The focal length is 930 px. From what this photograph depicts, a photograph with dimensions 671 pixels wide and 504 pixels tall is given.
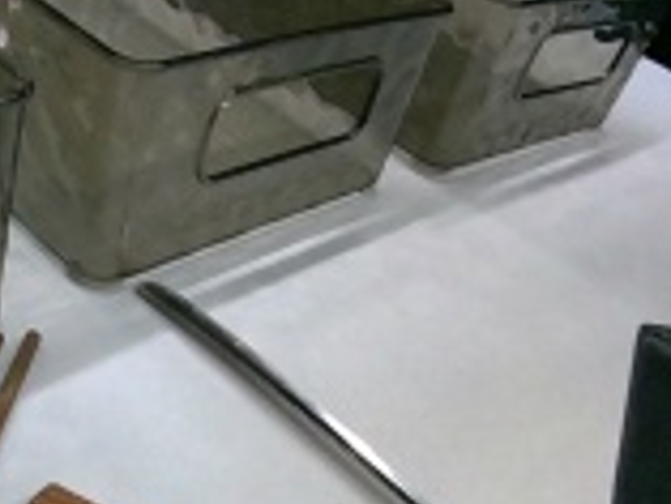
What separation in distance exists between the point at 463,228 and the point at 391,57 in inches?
3.28

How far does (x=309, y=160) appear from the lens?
1.073 feet

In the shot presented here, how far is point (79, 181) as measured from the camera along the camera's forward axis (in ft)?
0.861

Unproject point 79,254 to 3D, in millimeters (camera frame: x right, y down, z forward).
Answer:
(-78, 0, 275)

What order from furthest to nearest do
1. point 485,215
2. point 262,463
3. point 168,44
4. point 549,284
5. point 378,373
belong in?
1. point 168,44
2. point 485,215
3. point 549,284
4. point 378,373
5. point 262,463

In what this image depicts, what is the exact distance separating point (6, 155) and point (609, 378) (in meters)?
0.212

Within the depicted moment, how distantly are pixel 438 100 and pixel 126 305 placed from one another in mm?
174

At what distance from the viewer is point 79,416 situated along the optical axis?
23.6 cm

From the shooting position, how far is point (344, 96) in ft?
1.149

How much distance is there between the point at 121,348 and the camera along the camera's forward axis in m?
0.263

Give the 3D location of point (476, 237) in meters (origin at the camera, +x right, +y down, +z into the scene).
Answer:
(0.053, -0.005, 0.377)

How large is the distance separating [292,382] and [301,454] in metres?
0.028

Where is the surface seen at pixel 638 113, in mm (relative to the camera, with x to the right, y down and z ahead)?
(163, -75, 542)

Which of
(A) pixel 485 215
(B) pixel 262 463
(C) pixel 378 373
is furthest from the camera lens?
(A) pixel 485 215

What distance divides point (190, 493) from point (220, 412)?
1.23 inches

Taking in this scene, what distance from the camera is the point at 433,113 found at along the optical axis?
1.303 ft

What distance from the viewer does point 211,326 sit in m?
0.275

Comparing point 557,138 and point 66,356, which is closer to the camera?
point 66,356

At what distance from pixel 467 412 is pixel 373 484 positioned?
0.049 m

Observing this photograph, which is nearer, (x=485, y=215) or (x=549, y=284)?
(x=549, y=284)

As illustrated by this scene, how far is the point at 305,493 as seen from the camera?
24.1cm

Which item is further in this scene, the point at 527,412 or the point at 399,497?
the point at 527,412

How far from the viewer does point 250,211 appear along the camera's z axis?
31.8 cm
